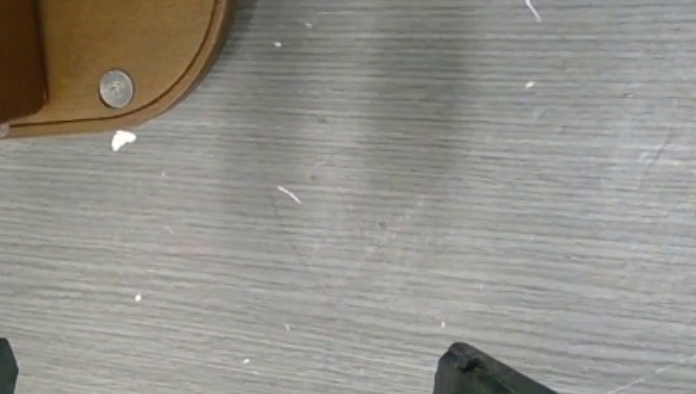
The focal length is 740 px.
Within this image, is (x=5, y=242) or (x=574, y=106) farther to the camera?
(x=5, y=242)

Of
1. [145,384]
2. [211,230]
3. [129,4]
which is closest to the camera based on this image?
[129,4]

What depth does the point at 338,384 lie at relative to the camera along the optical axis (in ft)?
0.912

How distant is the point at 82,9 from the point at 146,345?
5.29 inches

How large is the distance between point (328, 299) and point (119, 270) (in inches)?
3.30

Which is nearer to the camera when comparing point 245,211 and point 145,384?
point 245,211

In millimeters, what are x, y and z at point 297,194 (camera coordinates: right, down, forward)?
(-18, -1, 260)

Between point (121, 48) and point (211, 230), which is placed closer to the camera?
point (121, 48)

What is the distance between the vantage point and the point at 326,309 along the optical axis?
0.271 meters

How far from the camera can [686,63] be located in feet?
0.757

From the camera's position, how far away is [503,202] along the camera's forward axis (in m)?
0.250

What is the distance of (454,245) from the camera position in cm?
25.6

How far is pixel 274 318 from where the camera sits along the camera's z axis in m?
0.275

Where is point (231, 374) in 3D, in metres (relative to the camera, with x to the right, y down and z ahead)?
(-0.046, 0.071, 0.285)

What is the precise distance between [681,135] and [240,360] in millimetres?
168

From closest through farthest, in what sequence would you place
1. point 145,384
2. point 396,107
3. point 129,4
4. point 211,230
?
point 129,4 → point 396,107 → point 211,230 → point 145,384

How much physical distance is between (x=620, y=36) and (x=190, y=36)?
12.5 centimetres

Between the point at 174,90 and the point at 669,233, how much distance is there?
16.0 centimetres

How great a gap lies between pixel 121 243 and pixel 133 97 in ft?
0.231

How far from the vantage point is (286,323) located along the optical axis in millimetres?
275

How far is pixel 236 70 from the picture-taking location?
251 mm

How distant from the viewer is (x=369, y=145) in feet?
0.824

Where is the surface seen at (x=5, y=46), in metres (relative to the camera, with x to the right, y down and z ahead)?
(-0.102, -0.045, 0.210)
